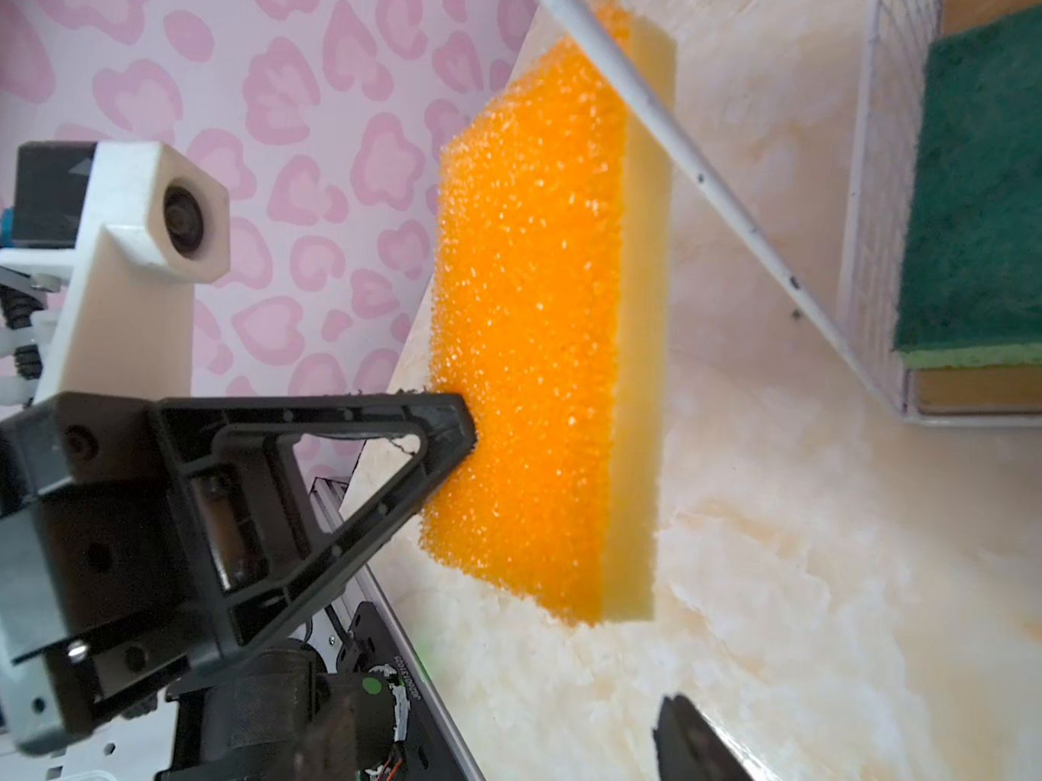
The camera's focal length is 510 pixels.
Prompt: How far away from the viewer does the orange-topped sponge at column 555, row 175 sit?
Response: 11.2 cm.

